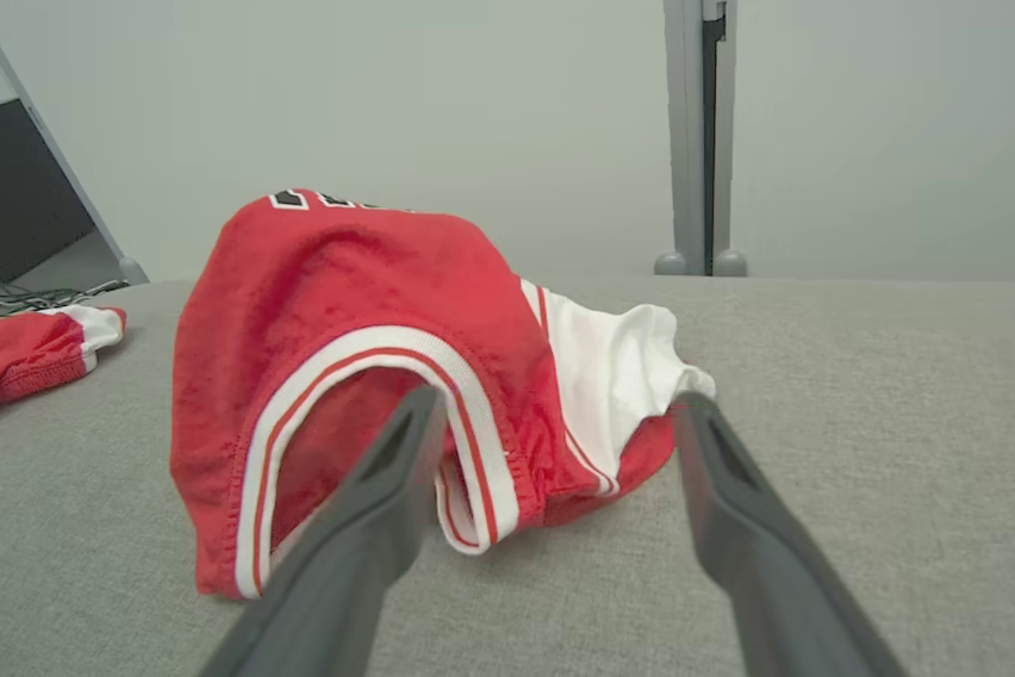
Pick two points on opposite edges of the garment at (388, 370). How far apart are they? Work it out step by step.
Actual span ~ 22.3 cm
Edge pixels: (173, 412), (673, 316)
Span in pixels = sqrt((673 - 173)**2 + (412 - 316)**2) = 509 px
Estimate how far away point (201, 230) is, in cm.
94.1
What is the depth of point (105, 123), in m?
0.867
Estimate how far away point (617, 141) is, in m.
0.657
